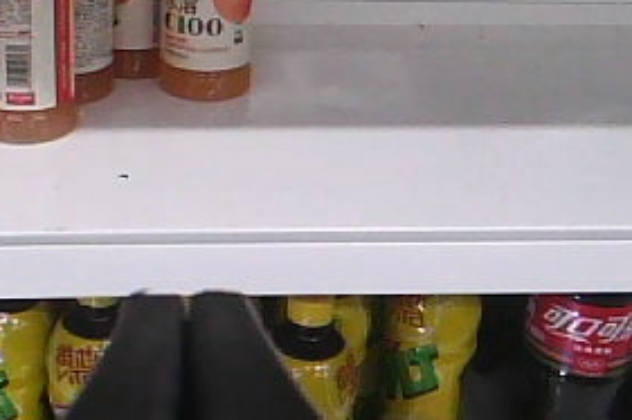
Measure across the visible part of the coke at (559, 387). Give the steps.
Real size ≈ 6.3 cm
Opposite edges: (525, 385), (616, 392)
Size in the image = √((616 − 525)² + (392 − 385)²) = 91 px
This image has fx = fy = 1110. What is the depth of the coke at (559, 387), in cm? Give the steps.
Depth = focal length × real size / size in the image = 1110 × 6.3 / 91 = 76.8 cm
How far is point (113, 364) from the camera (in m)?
0.099
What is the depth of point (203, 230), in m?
0.588
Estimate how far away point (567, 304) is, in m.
0.781
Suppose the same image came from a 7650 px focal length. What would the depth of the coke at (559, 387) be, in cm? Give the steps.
Depth = focal length × real size / size in the image = 7650 × 6.3 / 91 = 529.6 cm
